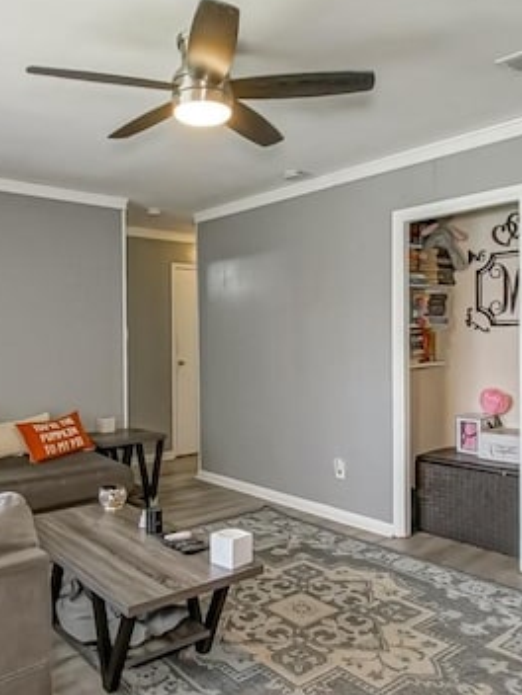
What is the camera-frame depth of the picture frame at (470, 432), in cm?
428.5
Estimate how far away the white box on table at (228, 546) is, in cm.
249.2
